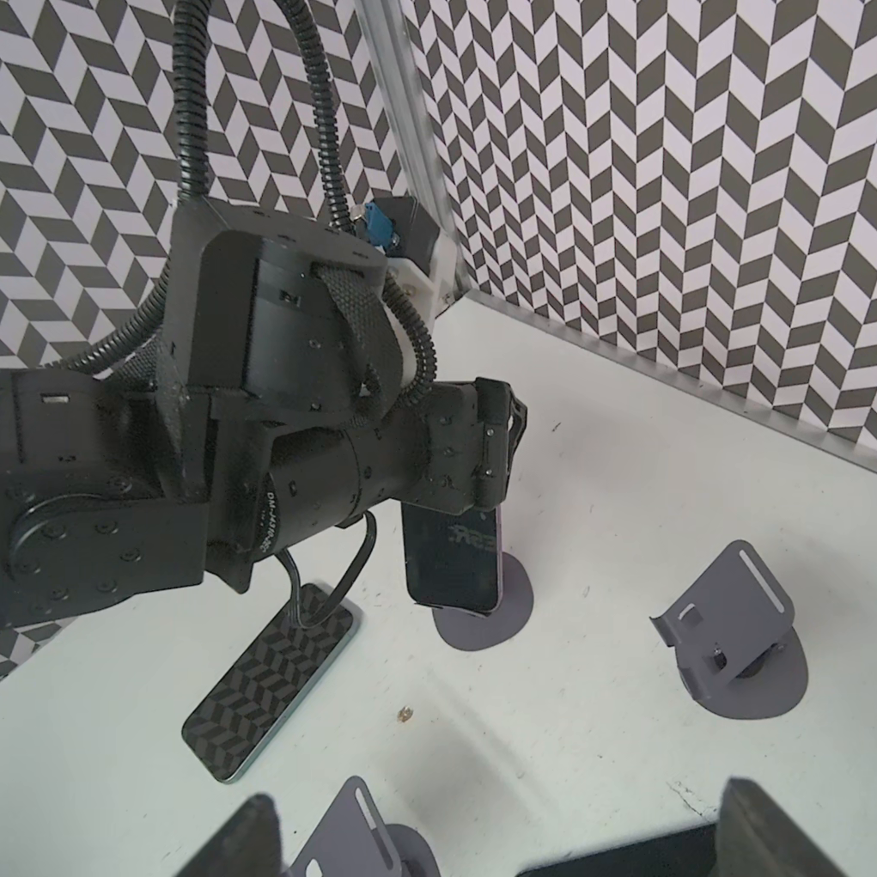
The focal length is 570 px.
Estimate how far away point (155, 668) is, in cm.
50.1
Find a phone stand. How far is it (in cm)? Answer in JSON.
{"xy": [727, 624], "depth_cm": 34.1}
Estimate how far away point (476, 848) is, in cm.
36.5
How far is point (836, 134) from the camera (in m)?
0.355
